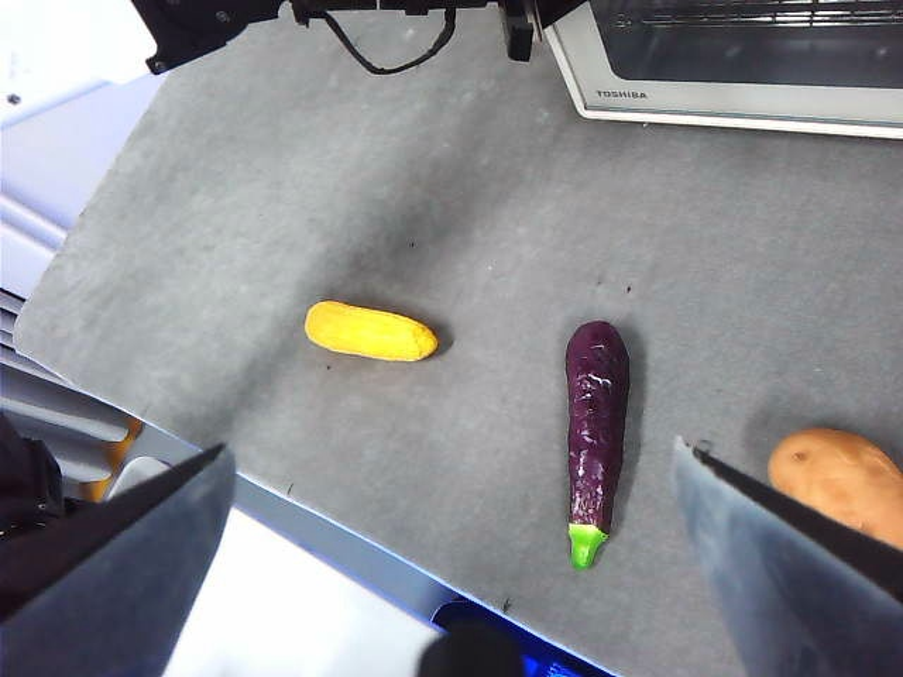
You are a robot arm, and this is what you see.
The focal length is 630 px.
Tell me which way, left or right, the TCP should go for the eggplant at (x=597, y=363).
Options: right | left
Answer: right
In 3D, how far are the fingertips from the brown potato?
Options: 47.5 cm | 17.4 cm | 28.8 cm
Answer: 28.8 cm
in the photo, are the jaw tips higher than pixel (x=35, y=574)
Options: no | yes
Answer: yes
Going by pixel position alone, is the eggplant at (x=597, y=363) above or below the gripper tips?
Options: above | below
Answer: above
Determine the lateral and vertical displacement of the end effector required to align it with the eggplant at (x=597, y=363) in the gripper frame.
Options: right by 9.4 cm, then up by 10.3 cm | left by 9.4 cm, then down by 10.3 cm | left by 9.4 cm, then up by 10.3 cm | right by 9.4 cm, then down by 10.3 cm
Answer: right by 9.4 cm, then down by 10.3 cm
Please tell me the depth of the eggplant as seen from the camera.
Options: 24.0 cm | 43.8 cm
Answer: 43.8 cm
